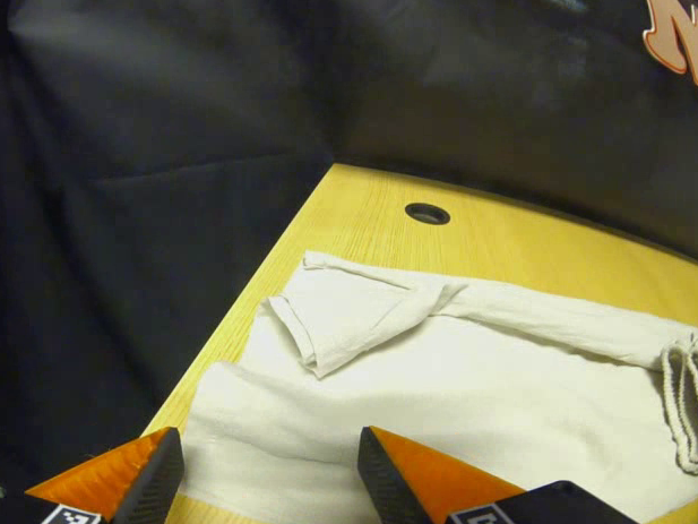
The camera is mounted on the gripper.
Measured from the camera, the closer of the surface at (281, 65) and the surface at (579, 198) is the surface at (281, 65).
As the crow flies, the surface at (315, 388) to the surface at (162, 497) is 0.106 m.
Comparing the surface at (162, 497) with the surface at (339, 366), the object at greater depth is the surface at (339, 366).
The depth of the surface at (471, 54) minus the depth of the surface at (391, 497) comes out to 0.231 m.
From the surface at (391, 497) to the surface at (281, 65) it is 0.446 m.
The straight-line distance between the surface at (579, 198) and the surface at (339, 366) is 0.463 m.
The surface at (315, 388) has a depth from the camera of 0.184 m.
